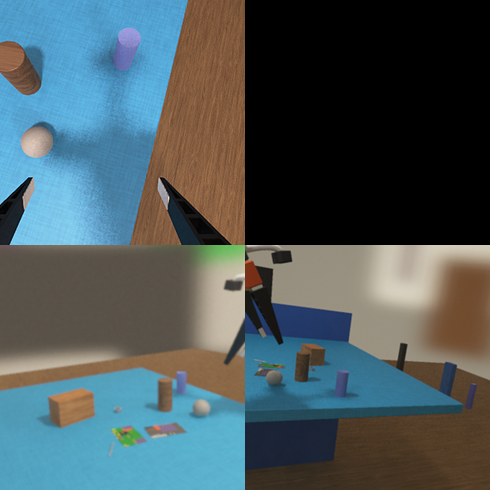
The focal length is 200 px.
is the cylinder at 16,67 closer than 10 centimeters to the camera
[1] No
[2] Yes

1

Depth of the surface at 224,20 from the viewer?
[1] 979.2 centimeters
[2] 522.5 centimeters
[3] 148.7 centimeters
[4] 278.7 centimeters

3

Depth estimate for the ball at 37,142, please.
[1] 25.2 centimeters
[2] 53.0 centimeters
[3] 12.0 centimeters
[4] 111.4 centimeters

1

